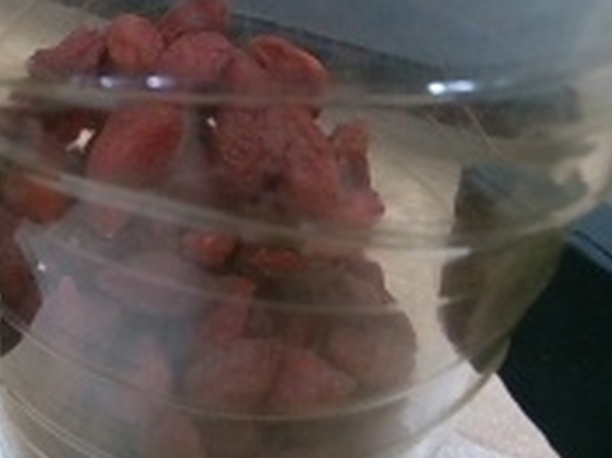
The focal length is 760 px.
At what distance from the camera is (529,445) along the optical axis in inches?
5.48

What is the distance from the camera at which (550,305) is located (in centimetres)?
8.9

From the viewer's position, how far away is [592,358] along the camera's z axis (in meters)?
0.084

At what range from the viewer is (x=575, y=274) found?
84 millimetres

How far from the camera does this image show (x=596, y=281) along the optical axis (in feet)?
0.268

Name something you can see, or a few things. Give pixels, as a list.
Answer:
- clear glass jar (253, 180)

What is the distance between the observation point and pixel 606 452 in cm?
8.3
